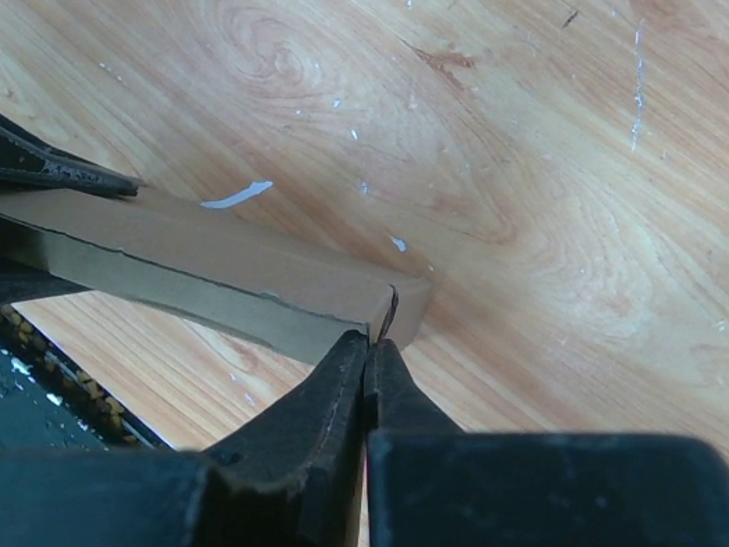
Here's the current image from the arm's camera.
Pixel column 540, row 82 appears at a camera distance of 21.5cm.
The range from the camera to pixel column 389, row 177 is 23.3cm.
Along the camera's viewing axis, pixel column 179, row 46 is 24.9cm out.
